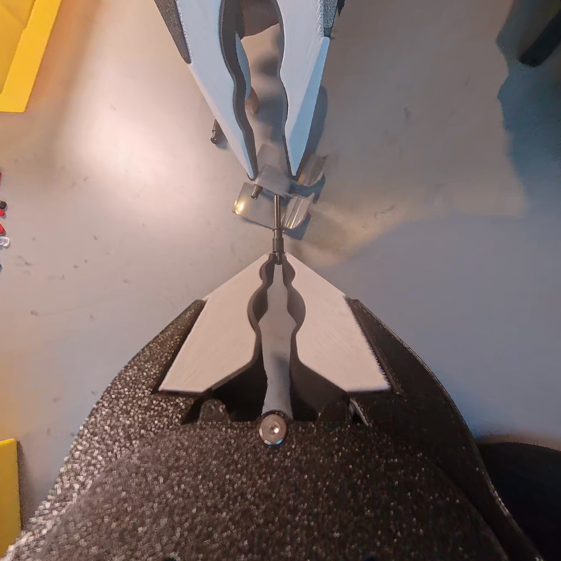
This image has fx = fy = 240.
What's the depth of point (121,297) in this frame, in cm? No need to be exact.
18cm.
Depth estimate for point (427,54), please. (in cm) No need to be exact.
16cm.
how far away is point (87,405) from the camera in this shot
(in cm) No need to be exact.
17cm.
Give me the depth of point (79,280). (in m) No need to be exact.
0.18m.
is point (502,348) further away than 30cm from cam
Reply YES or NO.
NO.
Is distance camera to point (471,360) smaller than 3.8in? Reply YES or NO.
NO.
